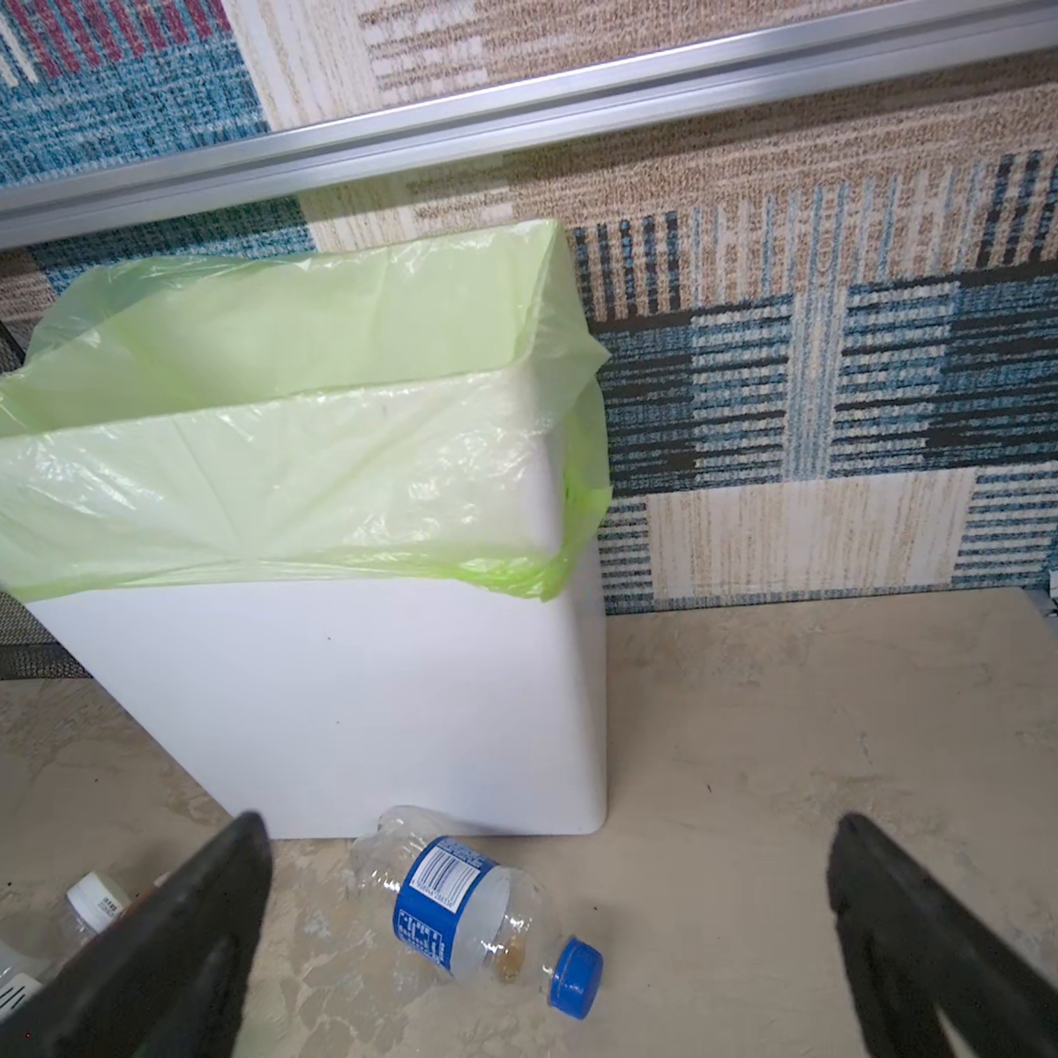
Compare the bin with the blue-capped bottle: which one is closer to the camera? Reply in plain English.
Of the bin and the blue-capped bottle, the shallower in depth is the bin.

